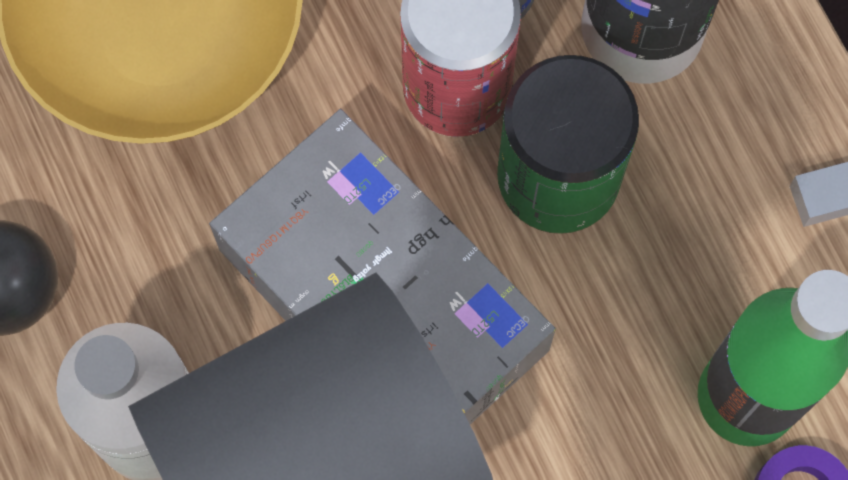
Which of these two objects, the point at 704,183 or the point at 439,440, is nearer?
the point at 439,440

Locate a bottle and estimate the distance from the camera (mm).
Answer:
[112,385], 944 mm

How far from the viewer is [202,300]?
3.711 feet

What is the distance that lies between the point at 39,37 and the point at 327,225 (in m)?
0.221

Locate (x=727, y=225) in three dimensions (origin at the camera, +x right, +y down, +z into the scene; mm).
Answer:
(181, -9, 1143)

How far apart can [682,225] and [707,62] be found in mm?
105

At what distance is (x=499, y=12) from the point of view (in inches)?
41.30

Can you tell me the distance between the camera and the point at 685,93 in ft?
3.825

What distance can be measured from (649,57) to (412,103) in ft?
0.466

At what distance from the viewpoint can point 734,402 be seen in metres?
1.030

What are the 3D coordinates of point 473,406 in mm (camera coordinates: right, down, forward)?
(27, 92, 1058)

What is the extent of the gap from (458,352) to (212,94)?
230 mm

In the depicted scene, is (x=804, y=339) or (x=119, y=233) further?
(x=119, y=233)

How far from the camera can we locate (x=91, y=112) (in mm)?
1139

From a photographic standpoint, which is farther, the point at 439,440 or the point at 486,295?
the point at 486,295

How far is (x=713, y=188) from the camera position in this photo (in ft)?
3.771

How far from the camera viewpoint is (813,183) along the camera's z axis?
3.706 feet

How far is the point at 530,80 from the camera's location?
1051 mm
